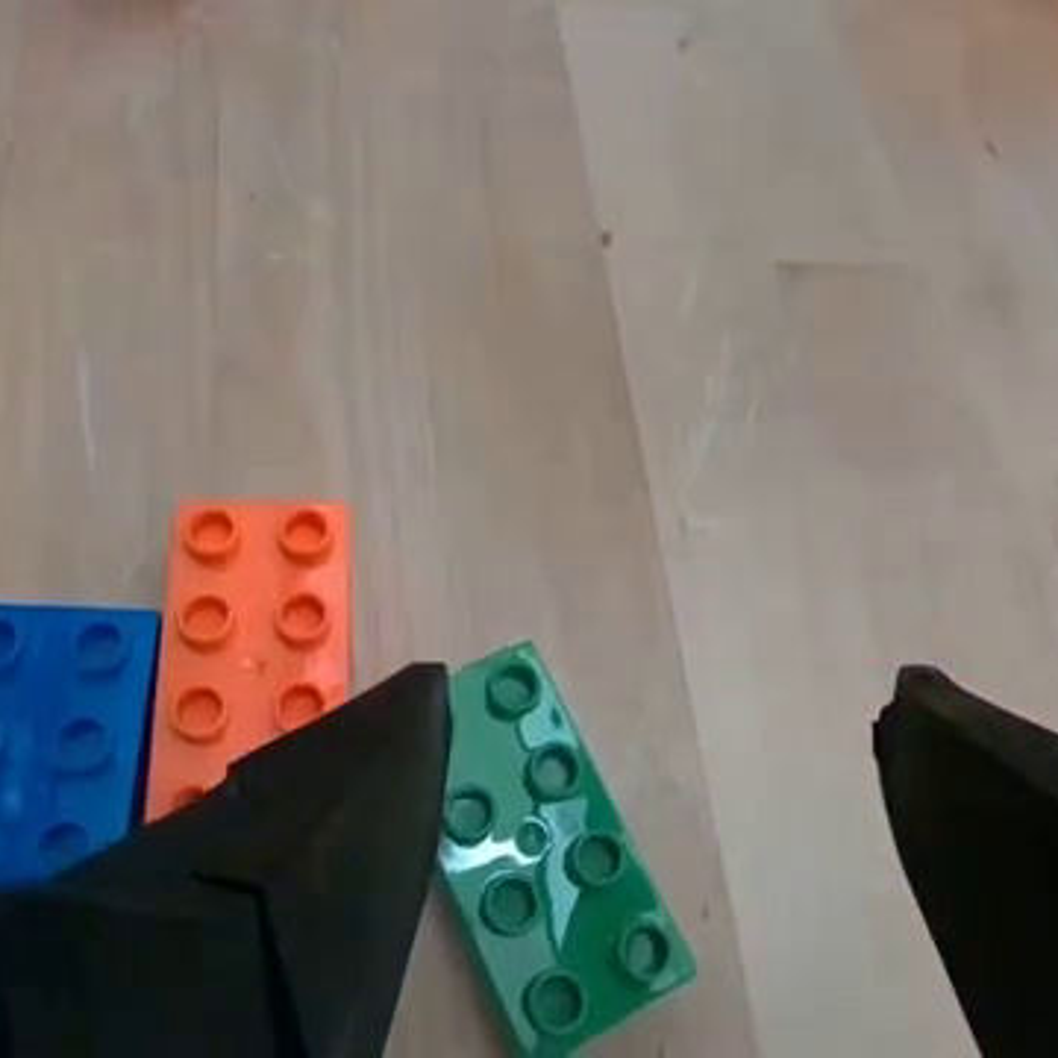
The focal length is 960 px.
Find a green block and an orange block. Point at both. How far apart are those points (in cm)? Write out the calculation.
Green block: pixel (583, 953), depth ≈ 15.3 cm
Orange block: pixel (257, 621), depth ≈ 16.6 cm
Difference across the image ≈ 7.7 cm
Depth difference = 16.6 - 15.3 = 1.3 cm
Total distance = √(difference across the image² + depth difference²) = √(7.7² + 1.3²) = 7.8 cm
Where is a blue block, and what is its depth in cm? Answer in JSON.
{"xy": [33, 759], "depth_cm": 14.9}
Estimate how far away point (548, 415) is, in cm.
21.9
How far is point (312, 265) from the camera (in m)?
0.224
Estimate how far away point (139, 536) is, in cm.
18.8
